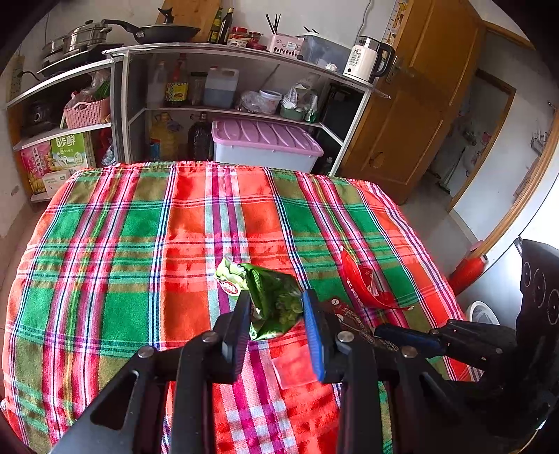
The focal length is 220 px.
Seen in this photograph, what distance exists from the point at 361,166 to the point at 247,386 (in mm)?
1302

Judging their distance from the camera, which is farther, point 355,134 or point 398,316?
point 355,134

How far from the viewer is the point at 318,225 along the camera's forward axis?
0.27 metres

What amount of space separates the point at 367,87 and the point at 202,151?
0.90 metres

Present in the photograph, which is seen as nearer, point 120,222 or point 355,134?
point 120,222

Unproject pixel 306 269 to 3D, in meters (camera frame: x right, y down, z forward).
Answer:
(0.030, 0.029, 0.212)

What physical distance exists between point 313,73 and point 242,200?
3.168ft

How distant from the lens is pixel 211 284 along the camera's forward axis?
175 millimetres

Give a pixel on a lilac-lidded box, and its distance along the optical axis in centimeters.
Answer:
(266, 136), 92.3 centimeters

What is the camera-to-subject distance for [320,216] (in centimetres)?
27.9

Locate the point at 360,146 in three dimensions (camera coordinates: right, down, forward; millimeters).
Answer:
(473, -532, 1071)

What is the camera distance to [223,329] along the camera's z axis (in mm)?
84

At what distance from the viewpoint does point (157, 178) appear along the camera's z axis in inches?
9.50

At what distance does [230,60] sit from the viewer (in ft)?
2.62

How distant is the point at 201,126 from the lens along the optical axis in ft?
3.21

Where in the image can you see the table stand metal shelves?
[245,52]

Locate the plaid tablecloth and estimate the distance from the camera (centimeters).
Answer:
(140, 244), 17.9 centimeters

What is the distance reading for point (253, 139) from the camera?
866 mm

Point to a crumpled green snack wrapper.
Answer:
(271,288)

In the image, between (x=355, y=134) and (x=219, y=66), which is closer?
(x=219, y=66)

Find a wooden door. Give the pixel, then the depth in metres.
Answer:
[419,115], 0.932 metres

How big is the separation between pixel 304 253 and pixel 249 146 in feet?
2.47
